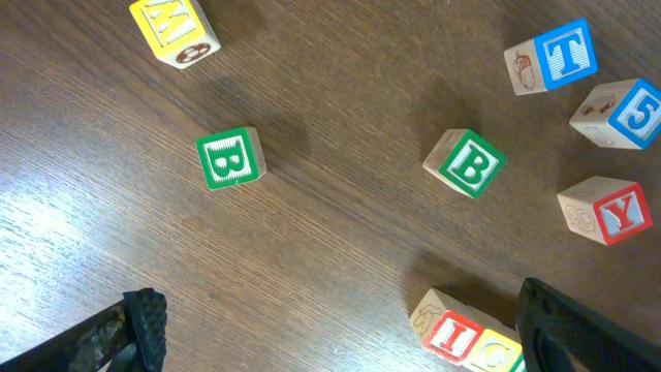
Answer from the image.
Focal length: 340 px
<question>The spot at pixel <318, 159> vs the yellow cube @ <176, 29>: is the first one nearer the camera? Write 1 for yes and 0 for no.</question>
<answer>0</answer>
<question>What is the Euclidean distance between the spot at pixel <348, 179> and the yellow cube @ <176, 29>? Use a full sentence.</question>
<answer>As the crow flies, the spot at pixel <348, 179> to the yellow cube @ <176, 29> is 5.1 inches.</answer>
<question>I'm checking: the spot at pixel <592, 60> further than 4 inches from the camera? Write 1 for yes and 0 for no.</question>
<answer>1</answer>
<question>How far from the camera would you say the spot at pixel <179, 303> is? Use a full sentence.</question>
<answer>From the viewpoint of this photo, the spot at pixel <179, 303> is 9.2 inches away.</answer>
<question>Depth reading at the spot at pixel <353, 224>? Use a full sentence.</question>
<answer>From the lens, the spot at pixel <353, 224> is about 8.9 inches away.</answer>
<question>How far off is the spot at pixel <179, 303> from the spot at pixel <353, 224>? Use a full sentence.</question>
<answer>A straight line from the spot at pixel <353, 224> to the spot at pixel <179, 303> would be 5.3 inches long.</answer>
